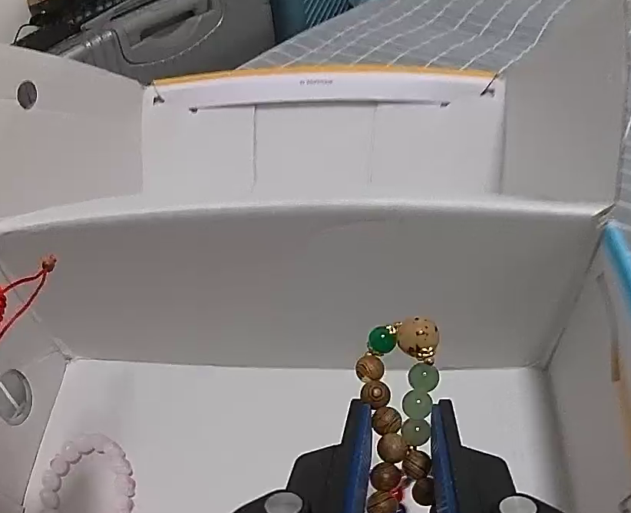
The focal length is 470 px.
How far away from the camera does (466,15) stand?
79.2cm

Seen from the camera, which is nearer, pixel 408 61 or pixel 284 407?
pixel 284 407

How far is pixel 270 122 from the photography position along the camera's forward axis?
422 mm

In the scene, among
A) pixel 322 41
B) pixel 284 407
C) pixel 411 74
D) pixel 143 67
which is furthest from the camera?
pixel 322 41

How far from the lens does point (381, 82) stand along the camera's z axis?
0.40 m

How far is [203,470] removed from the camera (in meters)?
0.24

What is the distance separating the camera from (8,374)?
0.24 m

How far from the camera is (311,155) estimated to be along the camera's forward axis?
42.1cm

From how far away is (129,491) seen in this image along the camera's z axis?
0.23 m

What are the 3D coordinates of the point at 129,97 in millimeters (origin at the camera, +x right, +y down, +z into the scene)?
(-181, -151, 408)

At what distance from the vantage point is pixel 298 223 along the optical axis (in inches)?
8.06

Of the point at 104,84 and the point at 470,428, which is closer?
the point at 470,428

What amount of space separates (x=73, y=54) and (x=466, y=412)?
0.64m

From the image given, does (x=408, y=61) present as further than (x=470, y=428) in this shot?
Yes

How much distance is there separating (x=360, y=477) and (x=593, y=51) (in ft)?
0.76

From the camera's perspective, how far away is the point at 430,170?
16.01 inches

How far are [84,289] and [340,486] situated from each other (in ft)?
0.72

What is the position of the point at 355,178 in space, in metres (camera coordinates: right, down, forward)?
(0.034, -0.070, 0.418)

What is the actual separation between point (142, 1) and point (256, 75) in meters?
0.42

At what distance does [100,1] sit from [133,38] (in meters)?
0.14

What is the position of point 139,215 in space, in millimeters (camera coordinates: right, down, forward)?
(-84, -20, 212)

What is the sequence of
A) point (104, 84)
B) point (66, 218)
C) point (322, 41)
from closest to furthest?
point (66, 218), point (104, 84), point (322, 41)

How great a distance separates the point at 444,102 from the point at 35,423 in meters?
0.41
